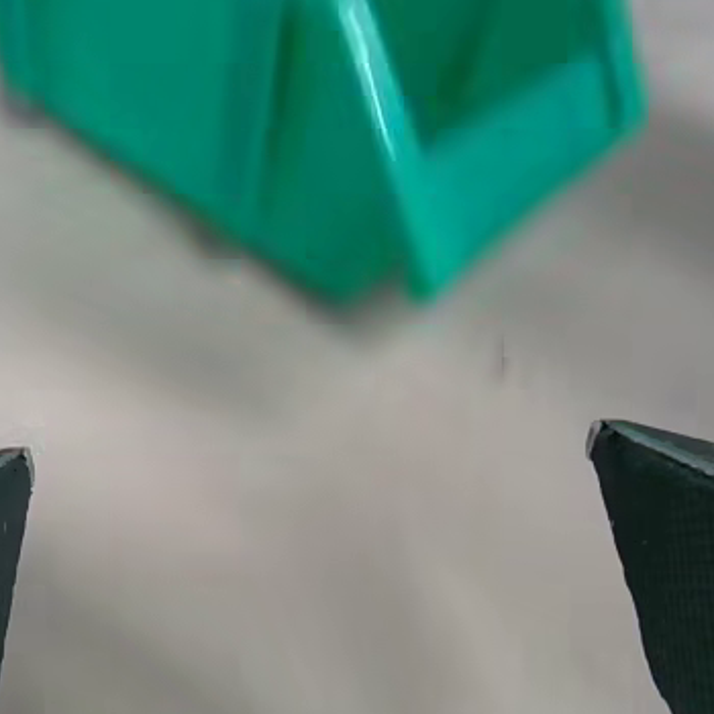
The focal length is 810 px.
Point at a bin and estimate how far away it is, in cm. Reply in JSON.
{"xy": [404, 117], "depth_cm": 15.4}
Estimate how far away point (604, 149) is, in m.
0.206
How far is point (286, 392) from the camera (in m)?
0.192
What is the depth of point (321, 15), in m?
0.148
